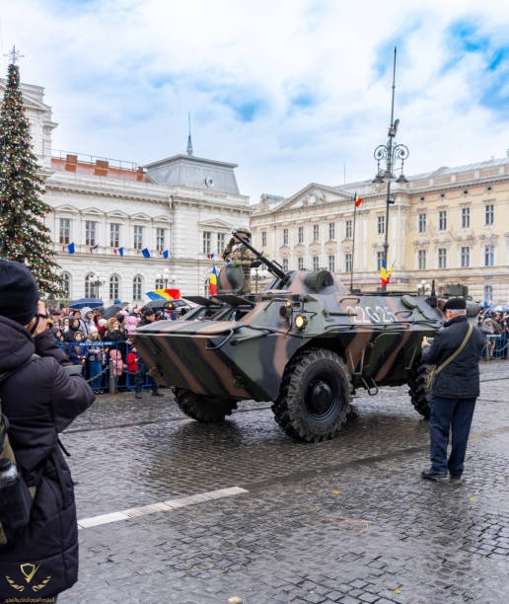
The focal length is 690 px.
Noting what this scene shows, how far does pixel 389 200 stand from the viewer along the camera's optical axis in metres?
20.8

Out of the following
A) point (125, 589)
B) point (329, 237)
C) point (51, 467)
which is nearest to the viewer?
point (51, 467)

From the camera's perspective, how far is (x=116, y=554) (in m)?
4.67

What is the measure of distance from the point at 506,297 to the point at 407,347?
45844 mm

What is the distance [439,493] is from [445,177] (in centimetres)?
5439

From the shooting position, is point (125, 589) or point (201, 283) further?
point (201, 283)

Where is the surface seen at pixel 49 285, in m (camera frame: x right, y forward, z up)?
(-6.37, 21.62, 0.51)

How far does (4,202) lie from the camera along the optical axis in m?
21.1

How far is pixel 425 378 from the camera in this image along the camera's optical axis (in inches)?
387

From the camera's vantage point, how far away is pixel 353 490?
6.22m

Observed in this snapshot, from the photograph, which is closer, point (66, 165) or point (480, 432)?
point (480, 432)

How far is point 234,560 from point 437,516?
1.83 meters

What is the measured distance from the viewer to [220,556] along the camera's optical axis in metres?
4.62

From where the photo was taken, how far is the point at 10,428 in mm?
2713

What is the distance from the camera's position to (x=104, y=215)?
43.0 m

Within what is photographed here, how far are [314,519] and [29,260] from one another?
57.7ft

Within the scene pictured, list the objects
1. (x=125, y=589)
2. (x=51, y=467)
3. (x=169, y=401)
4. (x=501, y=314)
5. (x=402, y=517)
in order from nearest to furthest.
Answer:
1. (x=51, y=467)
2. (x=125, y=589)
3. (x=402, y=517)
4. (x=169, y=401)
5. (x=501, y=314)

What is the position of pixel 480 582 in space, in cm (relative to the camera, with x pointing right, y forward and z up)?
(137, 421, -170)

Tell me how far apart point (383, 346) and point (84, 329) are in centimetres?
670

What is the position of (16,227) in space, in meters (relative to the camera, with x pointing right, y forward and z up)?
(-7.25, 21.14, 2.27)

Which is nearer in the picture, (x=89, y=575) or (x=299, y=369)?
(x=89, y=575)

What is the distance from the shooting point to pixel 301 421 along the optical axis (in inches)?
316

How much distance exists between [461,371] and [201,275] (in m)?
40.7
